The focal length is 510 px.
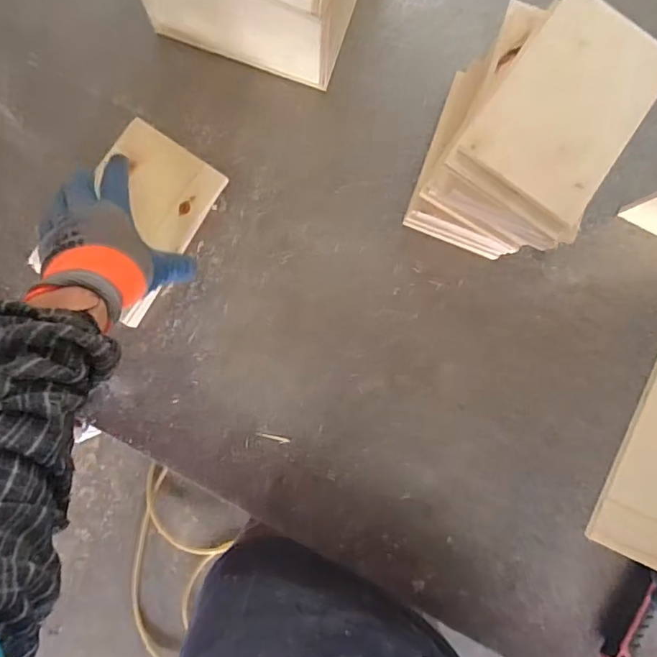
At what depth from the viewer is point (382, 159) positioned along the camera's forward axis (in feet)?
1.915

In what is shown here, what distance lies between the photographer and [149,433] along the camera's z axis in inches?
22.23

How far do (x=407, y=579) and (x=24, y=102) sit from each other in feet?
2.213

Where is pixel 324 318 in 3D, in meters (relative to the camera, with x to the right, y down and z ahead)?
(-0.004, -0.011, 0.573)

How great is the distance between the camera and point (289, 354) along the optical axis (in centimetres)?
57.1

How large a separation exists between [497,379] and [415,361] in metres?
0.099

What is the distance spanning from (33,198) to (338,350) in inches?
14.68

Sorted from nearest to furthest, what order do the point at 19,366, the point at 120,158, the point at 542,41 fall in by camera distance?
1. the point at 19,366
2. the point at 542,41
3. the point at 120,158

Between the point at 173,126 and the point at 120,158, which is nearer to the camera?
the point at 120,158

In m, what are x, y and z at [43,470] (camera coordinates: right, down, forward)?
(-0.185, 0.093, 0.342)

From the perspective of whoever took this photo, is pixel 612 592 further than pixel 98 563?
No

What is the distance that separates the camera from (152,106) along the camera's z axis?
1.924 ft

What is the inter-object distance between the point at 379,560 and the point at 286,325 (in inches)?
11.06

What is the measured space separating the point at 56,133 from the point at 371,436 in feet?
1.579

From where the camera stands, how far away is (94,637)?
4.107 feet

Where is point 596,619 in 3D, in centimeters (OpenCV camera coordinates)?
(30.3, 32.9, 54.9)

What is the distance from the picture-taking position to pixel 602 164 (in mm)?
412

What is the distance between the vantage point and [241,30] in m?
0.546

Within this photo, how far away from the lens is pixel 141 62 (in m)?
0.595

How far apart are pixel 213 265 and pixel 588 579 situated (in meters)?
0.550

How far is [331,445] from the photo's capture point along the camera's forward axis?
1.847ft

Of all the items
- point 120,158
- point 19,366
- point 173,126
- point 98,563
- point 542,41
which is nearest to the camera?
point 19,366

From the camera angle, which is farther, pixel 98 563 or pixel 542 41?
pixel 98 563
